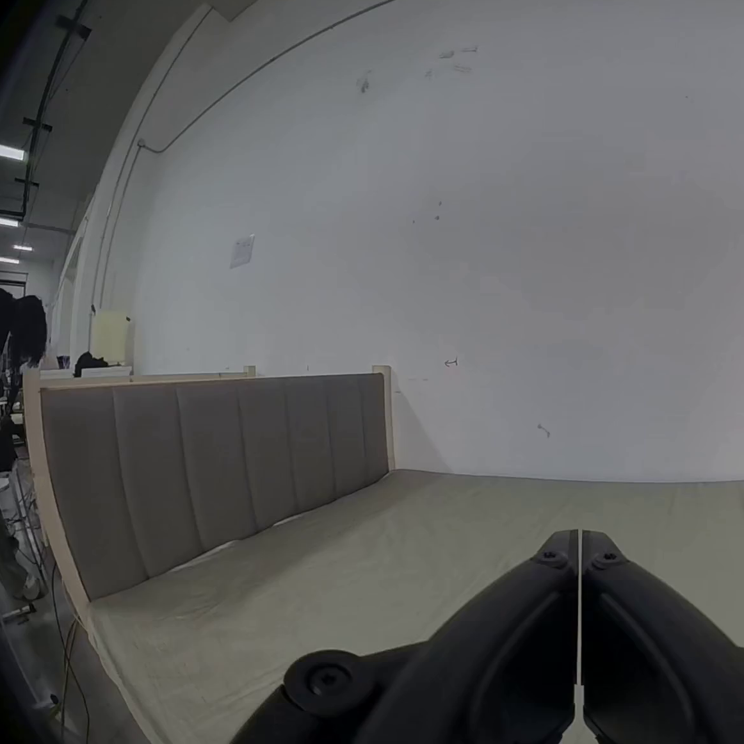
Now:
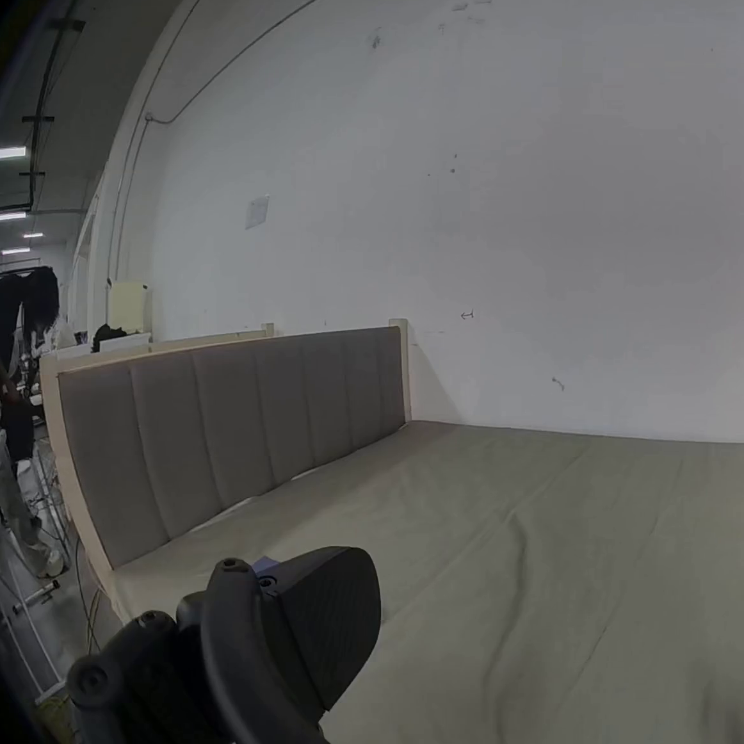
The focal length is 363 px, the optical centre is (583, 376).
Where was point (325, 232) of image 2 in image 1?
[309, 276]
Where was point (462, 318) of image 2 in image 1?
[446, 365]
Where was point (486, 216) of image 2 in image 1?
[470, 264]
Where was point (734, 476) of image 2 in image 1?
[726, 512]
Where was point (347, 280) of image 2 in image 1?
[330, 326]
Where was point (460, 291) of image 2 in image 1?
[444, 338]
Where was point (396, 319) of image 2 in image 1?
[379, 366]
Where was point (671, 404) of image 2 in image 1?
[658, 447]
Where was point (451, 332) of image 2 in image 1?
[435, 380]
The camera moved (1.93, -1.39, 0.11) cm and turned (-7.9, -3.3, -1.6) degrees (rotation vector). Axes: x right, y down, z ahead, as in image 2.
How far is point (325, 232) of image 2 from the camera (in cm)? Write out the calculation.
Same point in image 1: (309, 276)
Lens distortion: too large to triangulate
Depth by eye: about 125.3 cm
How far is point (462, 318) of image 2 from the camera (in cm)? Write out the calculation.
Same point in image 1: (446, 365)
Lens distortion: small
Without the rotation = (446, 365) rotated by (7.9, 3.3, 1.6) degrees = (469, 312)
Disparity in x = 469 - 462 = 7 px, too small to triangulate
Depth by eye: about 122.5 cm
